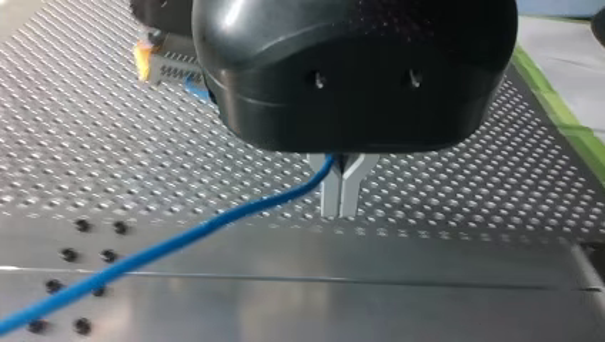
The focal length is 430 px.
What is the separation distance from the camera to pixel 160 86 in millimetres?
533

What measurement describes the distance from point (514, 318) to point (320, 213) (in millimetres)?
182

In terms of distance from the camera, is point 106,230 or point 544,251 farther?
point 544,251

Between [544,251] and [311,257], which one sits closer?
[311,257]

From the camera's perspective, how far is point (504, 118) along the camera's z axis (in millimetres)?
576

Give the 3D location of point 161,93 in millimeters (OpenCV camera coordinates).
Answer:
(-175, -110, 523)

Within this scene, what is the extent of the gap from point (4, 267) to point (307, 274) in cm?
22.7

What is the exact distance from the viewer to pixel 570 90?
67.0cm

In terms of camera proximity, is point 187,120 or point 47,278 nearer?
point 47,278

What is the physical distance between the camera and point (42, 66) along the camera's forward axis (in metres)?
0.534

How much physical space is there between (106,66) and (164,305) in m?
0.367

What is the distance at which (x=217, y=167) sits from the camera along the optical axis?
0.434 metres

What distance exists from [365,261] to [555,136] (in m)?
0.355

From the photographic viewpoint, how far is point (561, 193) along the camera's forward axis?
1.556 ft

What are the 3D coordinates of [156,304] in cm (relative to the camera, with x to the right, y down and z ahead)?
(-11.0, 8.7, 31.6)

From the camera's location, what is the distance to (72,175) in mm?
401

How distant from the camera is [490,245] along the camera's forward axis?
402 mm
